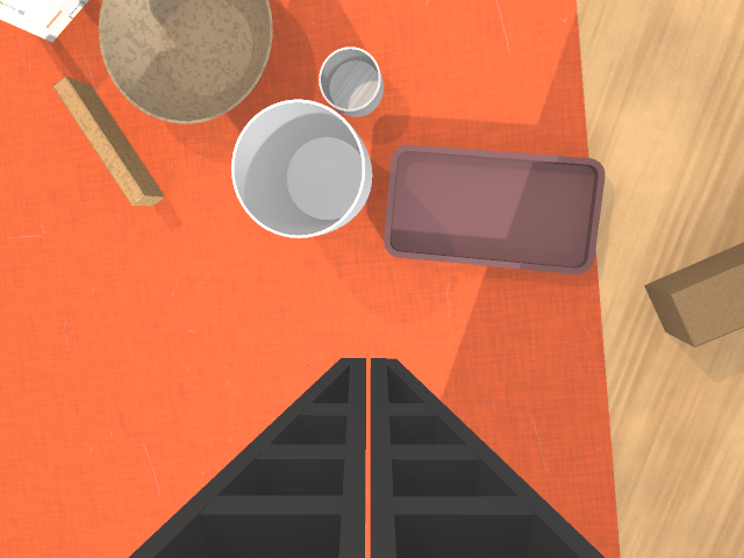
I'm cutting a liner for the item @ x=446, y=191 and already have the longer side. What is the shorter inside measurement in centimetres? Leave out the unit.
5.1
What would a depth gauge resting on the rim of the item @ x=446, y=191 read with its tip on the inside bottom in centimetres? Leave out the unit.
0.8
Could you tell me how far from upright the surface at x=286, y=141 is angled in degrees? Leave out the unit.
9
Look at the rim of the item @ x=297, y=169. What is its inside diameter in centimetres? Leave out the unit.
5.5
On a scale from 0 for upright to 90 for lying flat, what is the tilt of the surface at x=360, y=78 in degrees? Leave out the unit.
90
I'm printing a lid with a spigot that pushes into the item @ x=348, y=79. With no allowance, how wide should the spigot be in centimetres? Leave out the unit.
2.9
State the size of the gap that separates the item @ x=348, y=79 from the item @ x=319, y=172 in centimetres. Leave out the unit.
0.8
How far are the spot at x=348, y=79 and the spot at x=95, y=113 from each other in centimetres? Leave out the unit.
13.4
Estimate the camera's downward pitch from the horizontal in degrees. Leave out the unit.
81
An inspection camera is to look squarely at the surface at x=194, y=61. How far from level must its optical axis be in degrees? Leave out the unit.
90
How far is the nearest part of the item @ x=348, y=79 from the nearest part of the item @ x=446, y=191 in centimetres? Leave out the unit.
2.4
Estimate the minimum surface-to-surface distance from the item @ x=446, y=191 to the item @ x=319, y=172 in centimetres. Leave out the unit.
0.9
